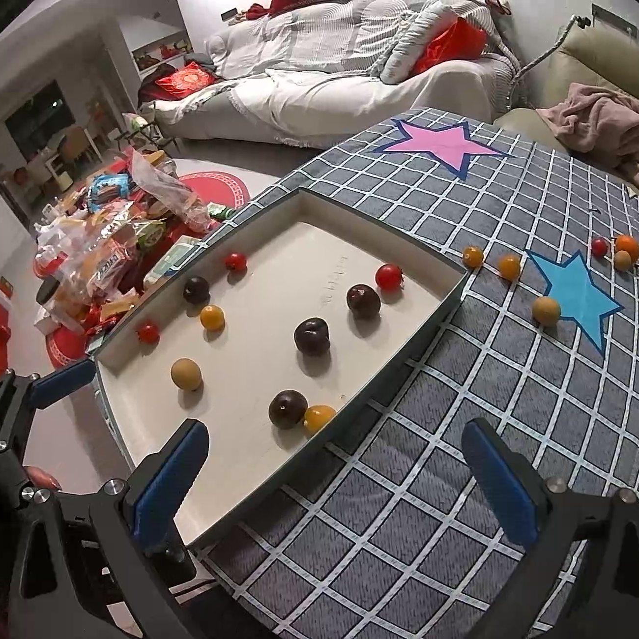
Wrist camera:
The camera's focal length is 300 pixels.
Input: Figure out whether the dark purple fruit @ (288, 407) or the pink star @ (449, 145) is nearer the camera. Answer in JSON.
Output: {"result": "dark purple fruit"}
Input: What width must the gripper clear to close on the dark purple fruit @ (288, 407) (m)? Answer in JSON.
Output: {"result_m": 0.023}
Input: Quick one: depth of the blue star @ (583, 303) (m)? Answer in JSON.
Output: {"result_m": 0.225}
